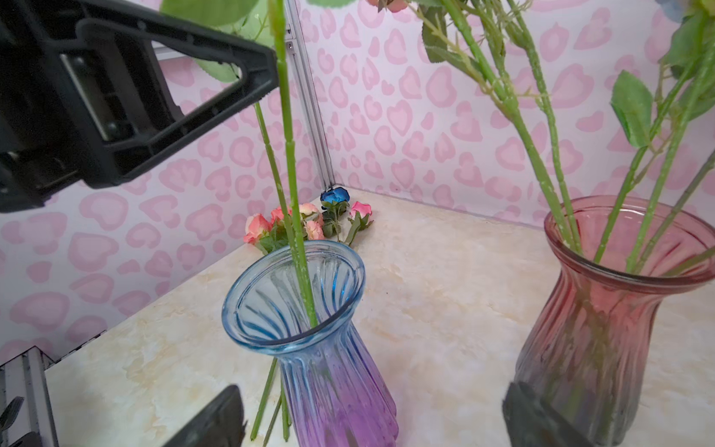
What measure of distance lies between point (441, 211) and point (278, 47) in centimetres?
58.3

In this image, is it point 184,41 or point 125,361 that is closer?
point 184,41

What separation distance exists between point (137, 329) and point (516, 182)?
77.0 centimetres

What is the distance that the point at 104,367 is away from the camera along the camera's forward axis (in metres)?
0.477

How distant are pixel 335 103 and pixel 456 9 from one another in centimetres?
67.9

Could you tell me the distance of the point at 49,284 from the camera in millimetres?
551

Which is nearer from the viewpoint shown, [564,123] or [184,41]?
[184,41]

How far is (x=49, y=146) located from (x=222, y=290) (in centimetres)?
50.7

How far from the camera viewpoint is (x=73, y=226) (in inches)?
22.05

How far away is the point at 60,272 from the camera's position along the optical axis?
0.559 meters

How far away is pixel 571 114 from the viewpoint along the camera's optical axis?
1.546ft

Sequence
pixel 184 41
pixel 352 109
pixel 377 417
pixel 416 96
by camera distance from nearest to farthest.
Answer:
pixel 184 41, pixel 377 417, pixel 416 96, pixel 352 109

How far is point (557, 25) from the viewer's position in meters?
0.439

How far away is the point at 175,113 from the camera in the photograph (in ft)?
0.514

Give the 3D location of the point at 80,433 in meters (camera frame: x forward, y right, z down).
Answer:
(0.391, -0.367, 0.260)

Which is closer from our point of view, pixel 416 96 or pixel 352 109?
pixel 416 96

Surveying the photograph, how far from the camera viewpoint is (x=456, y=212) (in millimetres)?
656

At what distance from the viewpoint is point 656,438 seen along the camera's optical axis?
259mm

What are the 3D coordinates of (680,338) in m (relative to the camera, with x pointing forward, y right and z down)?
(0.330, 0.401, 0.133)

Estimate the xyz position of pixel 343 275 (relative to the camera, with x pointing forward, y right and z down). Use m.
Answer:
(0.227, -0.011, 0.038)

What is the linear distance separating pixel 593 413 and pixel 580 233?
14.9 centimetres

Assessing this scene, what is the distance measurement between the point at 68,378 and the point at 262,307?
0.489 meters

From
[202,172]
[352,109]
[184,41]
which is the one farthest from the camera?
[352,109]
